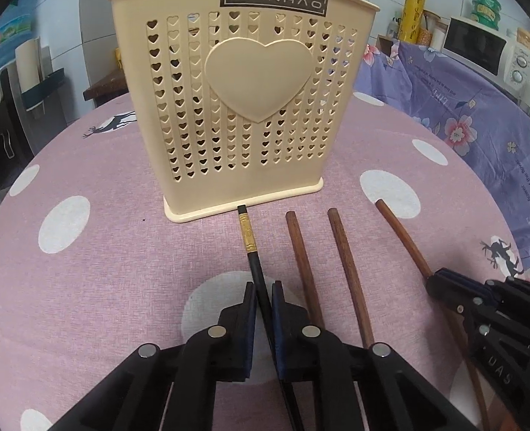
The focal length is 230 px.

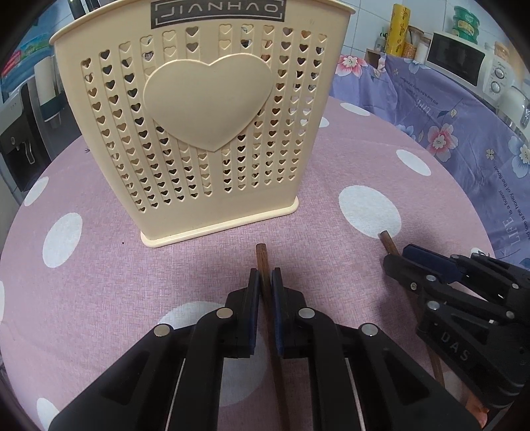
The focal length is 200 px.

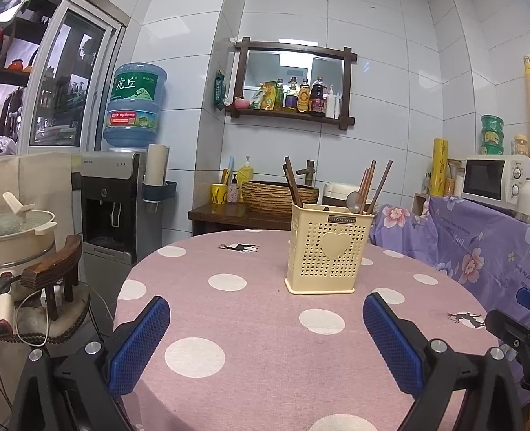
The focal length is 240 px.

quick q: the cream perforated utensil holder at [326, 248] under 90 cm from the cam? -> yes
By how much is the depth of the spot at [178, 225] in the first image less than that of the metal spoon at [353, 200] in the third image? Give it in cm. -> 28.7 cm
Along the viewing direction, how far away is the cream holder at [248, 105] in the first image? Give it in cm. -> 11.2 cm
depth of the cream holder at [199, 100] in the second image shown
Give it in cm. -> 7.3 cm
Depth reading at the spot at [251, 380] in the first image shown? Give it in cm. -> 9.5 cm
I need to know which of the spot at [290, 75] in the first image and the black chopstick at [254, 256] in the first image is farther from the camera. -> the black chopstick at [254, 256] in the first image
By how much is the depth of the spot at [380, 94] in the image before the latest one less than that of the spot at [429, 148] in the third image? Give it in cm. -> 75.8 cm
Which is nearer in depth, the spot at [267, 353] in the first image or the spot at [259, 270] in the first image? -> the spot at [267, 353] in the first image
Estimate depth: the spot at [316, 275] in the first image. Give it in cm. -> 14.0 cm
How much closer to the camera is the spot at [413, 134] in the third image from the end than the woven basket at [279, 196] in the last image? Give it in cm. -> 72.4 cm
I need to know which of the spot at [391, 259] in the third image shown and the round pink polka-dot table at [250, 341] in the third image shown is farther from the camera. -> the spot at [391, 259] in the third image shown
